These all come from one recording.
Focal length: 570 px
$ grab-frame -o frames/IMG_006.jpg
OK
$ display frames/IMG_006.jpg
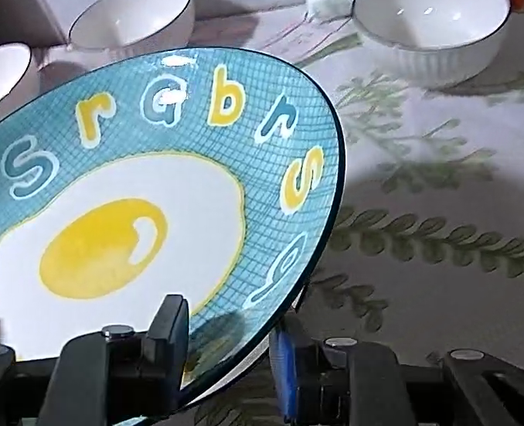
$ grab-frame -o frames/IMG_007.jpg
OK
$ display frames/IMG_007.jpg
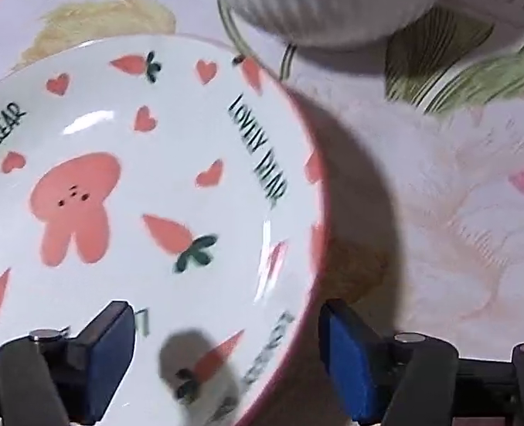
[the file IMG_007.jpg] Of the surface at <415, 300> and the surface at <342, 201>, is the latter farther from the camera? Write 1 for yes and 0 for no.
1

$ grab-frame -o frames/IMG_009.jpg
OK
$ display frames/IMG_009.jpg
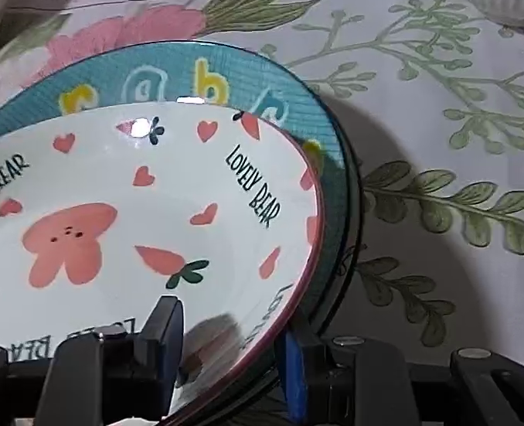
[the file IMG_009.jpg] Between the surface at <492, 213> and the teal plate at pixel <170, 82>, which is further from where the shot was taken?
The teal plate at pixel <170, 82>.

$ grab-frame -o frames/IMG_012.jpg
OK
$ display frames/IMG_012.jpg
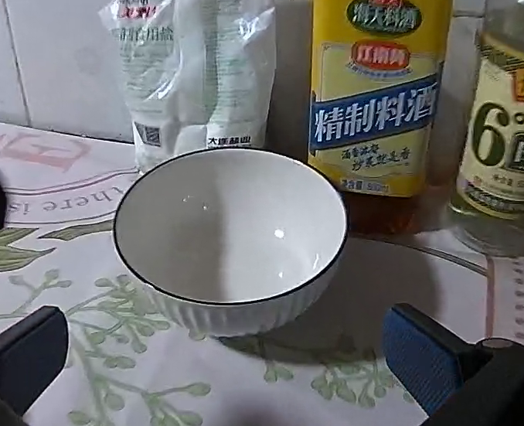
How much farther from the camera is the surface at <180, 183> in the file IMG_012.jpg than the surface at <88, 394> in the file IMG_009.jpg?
0.254 meters.

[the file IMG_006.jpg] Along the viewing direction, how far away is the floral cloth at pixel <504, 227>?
0.325 meters.

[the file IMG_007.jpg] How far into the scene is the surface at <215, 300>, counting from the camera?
0.185 meters.

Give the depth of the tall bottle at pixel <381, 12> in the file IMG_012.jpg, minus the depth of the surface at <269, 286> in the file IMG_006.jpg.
0.119 meters.

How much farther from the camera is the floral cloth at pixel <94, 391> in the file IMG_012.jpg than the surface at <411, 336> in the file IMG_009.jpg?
0.062 meters.

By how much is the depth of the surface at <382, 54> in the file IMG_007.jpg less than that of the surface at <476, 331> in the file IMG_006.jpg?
0.054 meters.

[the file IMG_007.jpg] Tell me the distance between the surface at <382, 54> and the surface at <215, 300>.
0.127 meters.

